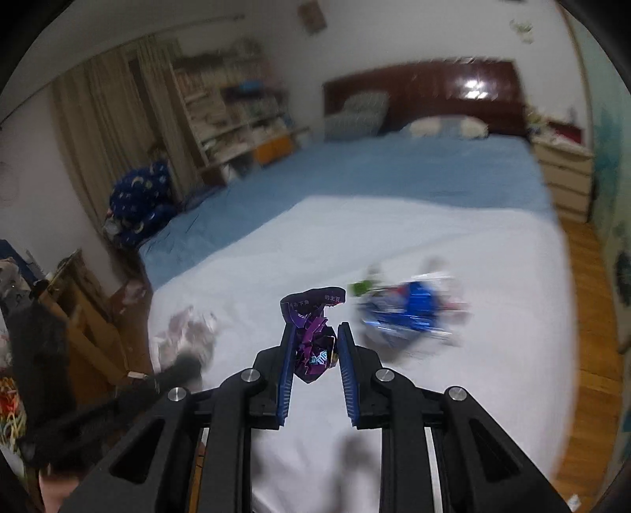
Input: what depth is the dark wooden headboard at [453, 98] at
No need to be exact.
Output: 135 cm.
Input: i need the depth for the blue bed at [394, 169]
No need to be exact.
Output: 93 cm.
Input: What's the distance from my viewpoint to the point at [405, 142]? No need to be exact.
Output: 134 cm.
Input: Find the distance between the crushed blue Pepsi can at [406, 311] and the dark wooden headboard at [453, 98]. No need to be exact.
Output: 202 cm.
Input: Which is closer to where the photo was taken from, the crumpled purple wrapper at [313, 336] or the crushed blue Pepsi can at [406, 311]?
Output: The crumpled purple wrapper.
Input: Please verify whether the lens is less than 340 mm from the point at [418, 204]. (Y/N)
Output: N.
